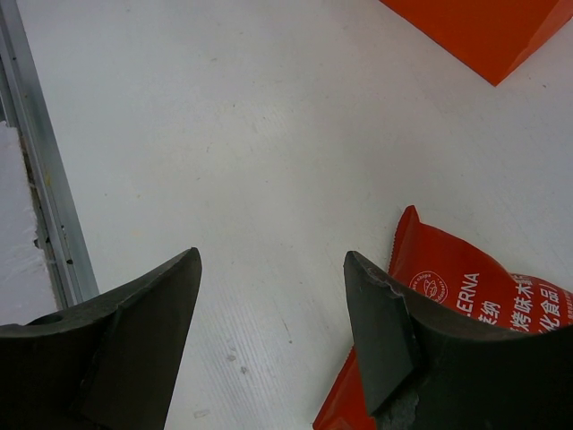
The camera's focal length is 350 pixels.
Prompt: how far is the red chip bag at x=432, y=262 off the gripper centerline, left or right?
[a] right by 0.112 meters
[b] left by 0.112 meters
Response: a

